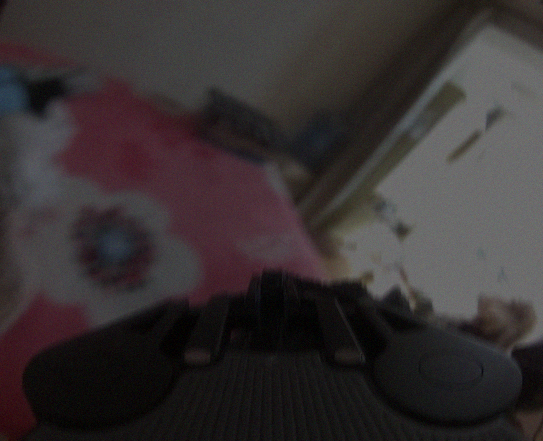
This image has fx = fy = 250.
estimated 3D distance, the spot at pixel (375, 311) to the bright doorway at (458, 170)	2.45 m.
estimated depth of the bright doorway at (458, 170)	1.81 m.
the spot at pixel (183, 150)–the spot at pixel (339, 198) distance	1.32 m.
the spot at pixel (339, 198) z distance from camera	1.69 m.
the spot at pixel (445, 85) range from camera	1.40 m.
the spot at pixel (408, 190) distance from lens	1.91 m.
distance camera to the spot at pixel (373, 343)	0.07 m.
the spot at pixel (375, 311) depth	0.08 m.
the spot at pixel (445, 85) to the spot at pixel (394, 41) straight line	0.55 m.
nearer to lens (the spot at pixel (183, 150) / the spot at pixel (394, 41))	The spot at pixel (183, 150).
